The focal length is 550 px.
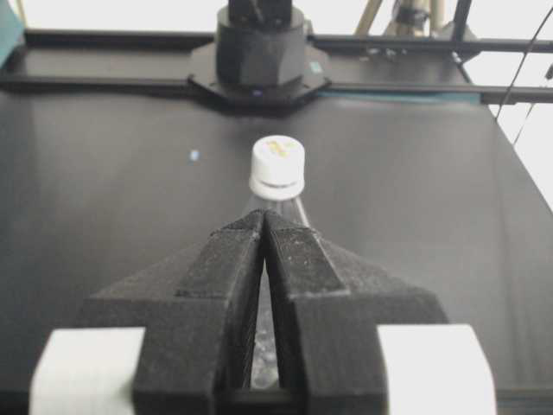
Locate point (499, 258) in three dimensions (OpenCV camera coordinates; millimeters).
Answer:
(177, 42, 416)

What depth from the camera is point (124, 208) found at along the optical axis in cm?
45.9

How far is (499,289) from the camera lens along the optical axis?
389 mm

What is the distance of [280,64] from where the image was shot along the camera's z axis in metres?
0.56

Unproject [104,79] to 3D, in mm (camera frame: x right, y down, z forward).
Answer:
(-184, -141, 627)

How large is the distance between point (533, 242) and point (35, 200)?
16.21 inches

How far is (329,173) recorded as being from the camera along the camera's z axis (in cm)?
50.7

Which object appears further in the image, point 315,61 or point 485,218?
point 315,61

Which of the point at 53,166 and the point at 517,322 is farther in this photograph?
the point at 53,166

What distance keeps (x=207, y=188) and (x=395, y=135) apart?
212mm

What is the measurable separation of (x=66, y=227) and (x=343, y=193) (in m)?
0.23

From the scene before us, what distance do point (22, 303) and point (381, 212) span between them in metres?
0.28

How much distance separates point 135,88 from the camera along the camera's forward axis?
62.4cm

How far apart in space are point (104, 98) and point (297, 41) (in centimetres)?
23.3

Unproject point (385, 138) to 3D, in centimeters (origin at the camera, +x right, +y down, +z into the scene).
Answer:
(12.3, -6.7, 56.4)

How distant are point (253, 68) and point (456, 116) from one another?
233 mm

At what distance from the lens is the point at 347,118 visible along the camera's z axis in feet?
1.96

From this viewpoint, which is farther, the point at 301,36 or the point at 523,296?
the point at 301,36

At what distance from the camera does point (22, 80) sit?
24.65 inches

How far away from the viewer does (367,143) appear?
0.56 metres

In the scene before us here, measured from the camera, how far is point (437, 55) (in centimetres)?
73.1
